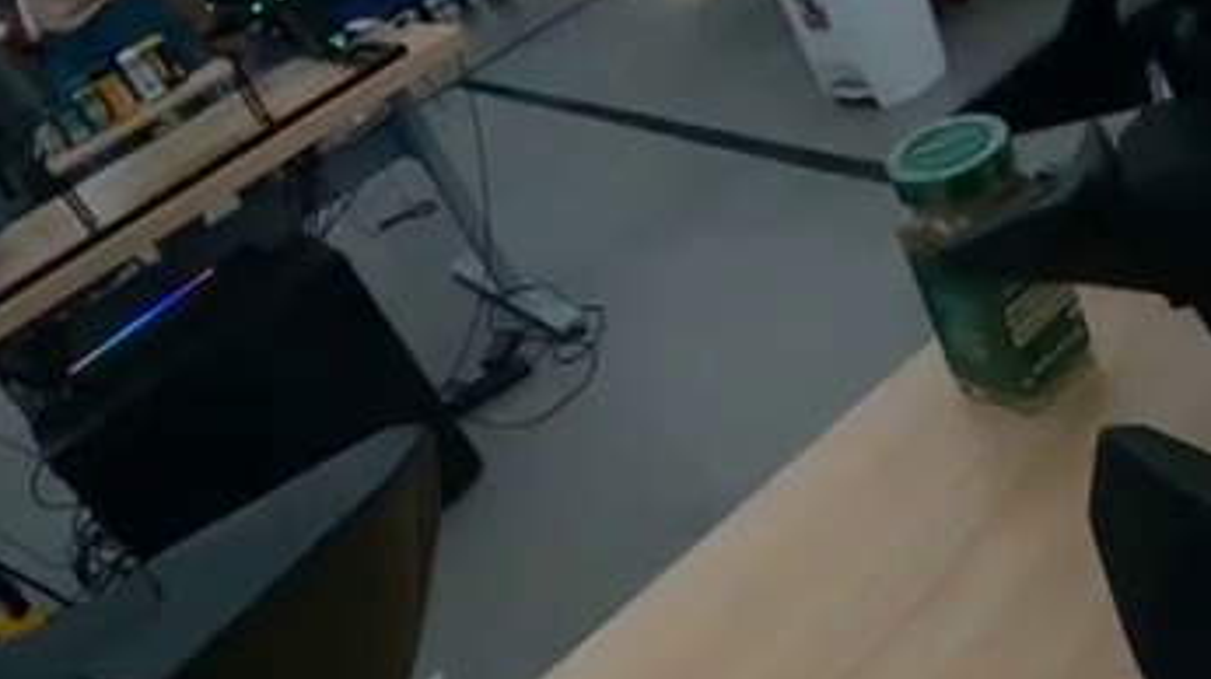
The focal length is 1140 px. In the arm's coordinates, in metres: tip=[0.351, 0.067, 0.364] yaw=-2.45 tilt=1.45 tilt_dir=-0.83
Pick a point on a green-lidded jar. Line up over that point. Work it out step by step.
Green-lidded jar: at (1009, 320)
Going straight down, the gripper lands: below the picture
Error right in the picture ≈ 0.058 m
Error up in the picture ≈ 0.273 m
Picture right, in the arm's axes = (cos(yaw), sin(yaw)) = (cos(-2.45), sin(-2.45)) = (-0.770, -0.638)
Picture up, in the arm's axes = (-sin(yaw), cos(yaw)) = (0.638, -0.770)
Move = error right · picture right + error up · picture up = 0.058 · (-0.770, -0.638) + 0.273 · (0.638, -0.770) = (0.130, -0.247) m
Target = tip + move = (0.351, 0.067) + (0.130, -0.247) = (0.481, -0.180) m
Length of the move = √(0.130² + (-0.247)²) = 0.279 m
Already lined up (within 0.02 m)? 0.279 ≥ 0.02, so no
